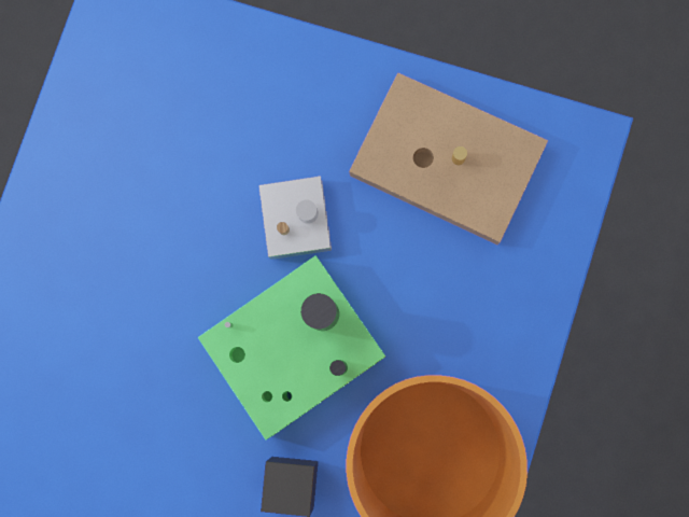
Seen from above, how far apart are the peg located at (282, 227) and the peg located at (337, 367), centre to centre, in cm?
13.4 centimeters

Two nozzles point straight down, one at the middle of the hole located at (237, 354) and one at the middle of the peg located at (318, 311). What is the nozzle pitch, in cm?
8.2 centimeters

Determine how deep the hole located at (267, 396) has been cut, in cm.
1.4 centimeters

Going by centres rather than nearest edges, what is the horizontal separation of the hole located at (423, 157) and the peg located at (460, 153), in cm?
3.2 centimeters

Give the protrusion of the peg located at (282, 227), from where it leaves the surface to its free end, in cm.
1.3 centimeters

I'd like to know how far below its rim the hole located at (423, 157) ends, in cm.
1.7 centimeters

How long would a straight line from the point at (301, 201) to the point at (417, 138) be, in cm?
12.0 centimeters

